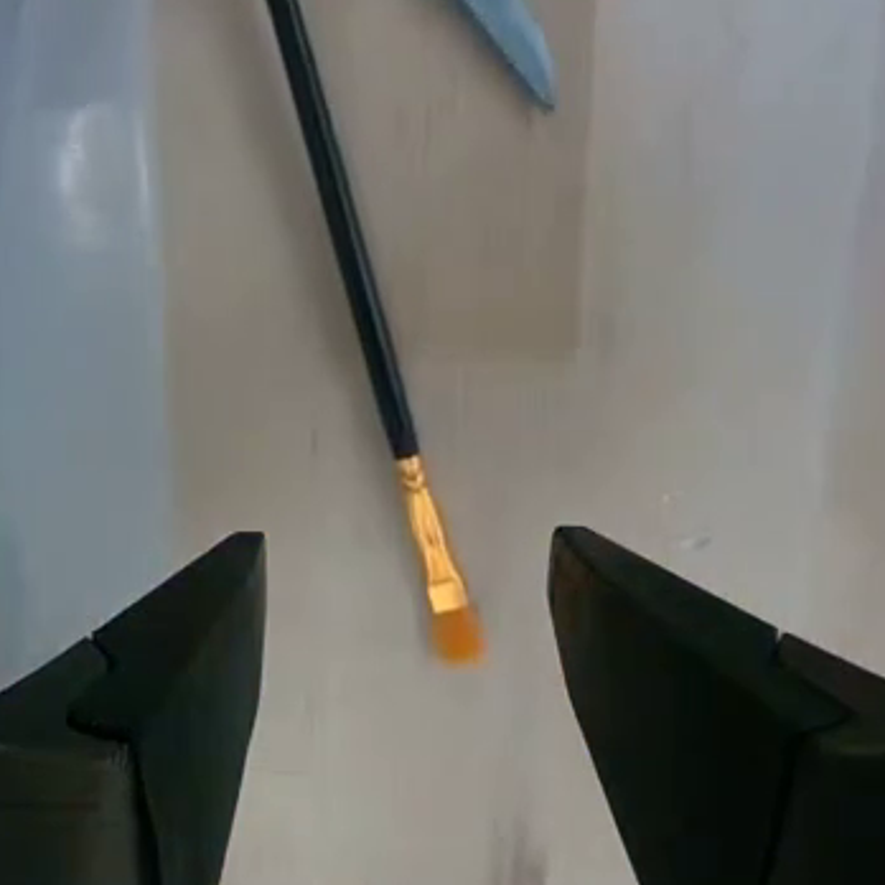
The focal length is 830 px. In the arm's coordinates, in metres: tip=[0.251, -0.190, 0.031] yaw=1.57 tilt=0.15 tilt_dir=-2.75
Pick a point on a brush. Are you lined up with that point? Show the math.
Brush: at (456, 626)
Going straight down, the gripper lands at: (419, 485)
Error right in the picture ~ 0.008 m
Error up in the picture ~ -0.028 m
Picture right, in the arm's axes = (cos(yaw), sin(yaw)) = (cos(1.57), sin(1.57)) = (0.001, 1.000)
Picture up, in the arm's axes = (-sin(yaw), cos(yaw)) = (-1.000, 0.001)
Move = error right * picture right + error up * picture up = 0.008 * (0.001, 1.000) + (-0.028) * (-1.000, 0.001) = (0.028, 0.008) m
New position = tip + move = (0.251, -0.190) + (0.028, 0.008) = (0.279, -0.182) m
Distance to move = sqrt(0.028**2 + 0.008**2) = 0.029 m
Lined up (within 0.02 m)? 0.029 >= 0.02, so no
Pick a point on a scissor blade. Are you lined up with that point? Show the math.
Scissor blade: at (522, 59)
Going straight down, the gripper lands at: (419, 485)
Error right in the picture ~ 0.015 m
Error up in the picture ~ 0.071 m
Picture right, in the arm's axes = (cos(yaw), sin(yaw)) = (cos(1.57), sin(1.57)) = (0.001, 1.000)
Picture up, in the arm's axes = (-sin(yaw), cos(yaw)) = (-1.000, 0.001)
Move = error right * picture right + error up * picture up = 0.015 * (0.001, 1.000) + 0.071 * (-1.000, 0.001) = (-0.071, 0.015) m
New position = tip + move = (0.251, -0.190) + (-0.071, 0.015) = (0.180, -0.175) m
Distance to move = sqrt((-0.071)**2 + 0.015**2) = 0.073 m
Lined up (within 0.02 m)? 0.073 >= 0.02, so no
